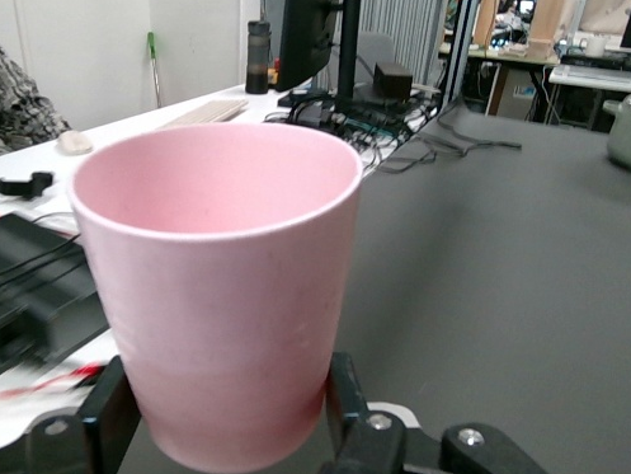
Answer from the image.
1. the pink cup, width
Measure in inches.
2 inches
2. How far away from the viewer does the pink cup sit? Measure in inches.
4 inches
